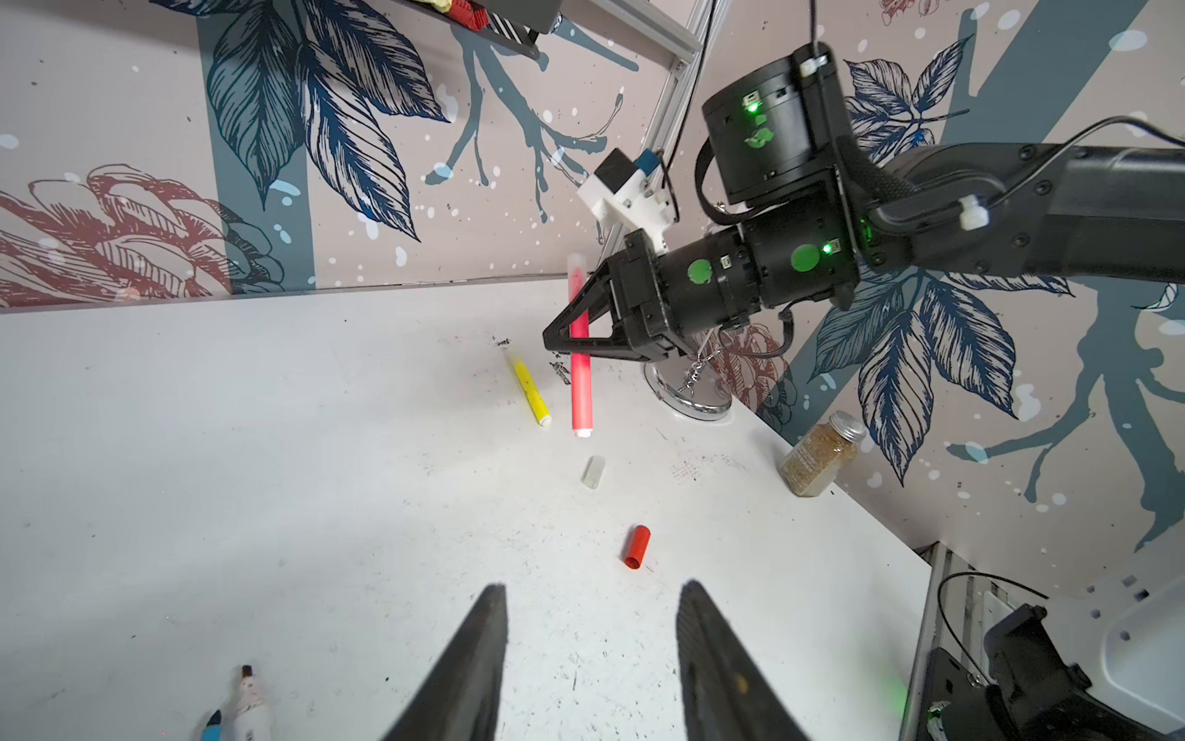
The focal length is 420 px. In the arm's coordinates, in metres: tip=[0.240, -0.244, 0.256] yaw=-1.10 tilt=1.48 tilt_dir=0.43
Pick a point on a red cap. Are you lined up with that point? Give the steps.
Red cap: pixel (639, 538)
Going straight down, the gripper lands: below the picture
Offset right in the picture ≈ 0.136 m
Offset up in the picture ≈ 0.203 m
Picture right, in the arm's axes = (cos(yaw), sin(yaw)) = (cos(-1.10), sin(-1.10)) = (0.454, -0.891)
Picture up, in the arm's axes = (-sin(yaw), cos(yaw)) = (0.891, 0.454)
Move = offset right × picture right + offset up × picture up = 0.136 × (0.454, -0.891) + 0.203 × (0.891, 0.454) = (0.243, -0.029) m
New position = tip + move = (0.240, -0.244) + (0.243, -0.029) = (0.483, -0.273) m
Distance to move = √(0.243² + (-0.029)²) = 0.245 m
Lined up (within 0.02 m)? 0.245 ≥ 0.02, so no
